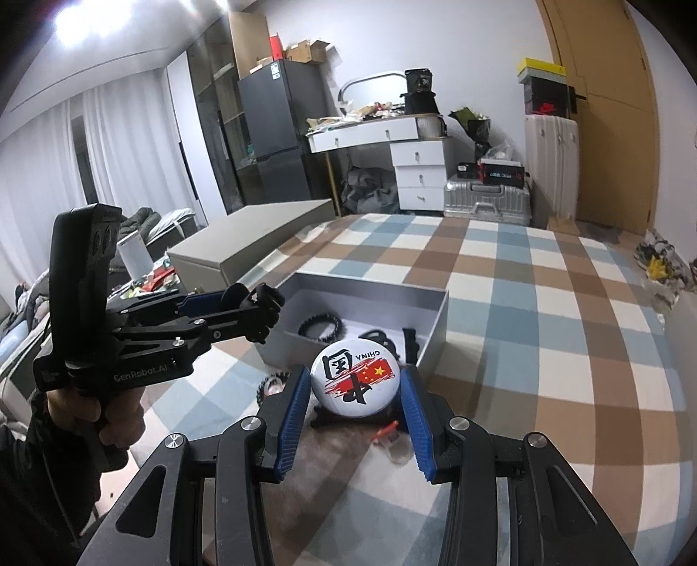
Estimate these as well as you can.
> Please tell me whether pixel <426, 463> or the round badge seen at <354, 379> is farther from the camera. Use a full sentence.
Of pixel <426, 463> and the round badge seen at <354, 379>, the one with the larger depth is the round badge seen at <354, 379>.
> Pixel <519, 105>: less than 300 cm from camera? (yes/no)
Yes.
> Check if pixel <303, 325> is closer to camera than pixel <184, 251>. (yes/no)
Yes.
> Is pixel <411, 247> less than 30 cm out from the lens? (yes/no)
No.
> Give me the depth of pixel <281, 200>. Round it. Use a full sentence.
The camera sees pixel <281, 200> at a depth of 210 cm.
> what is distance of pixel <574, 188> to the camera
Round it. Use a full sentence.
In this image, the depth of pixel <574, 188> is roughly 102 cm.
> How far would I have to move to get from pixel <411, 247> to the round badge seen at <354, 379> in a straight line? Round it. Use a full sentence.
The distance from pixel <411, 247> to the round badge seen at <354, 379> is 39 cm.
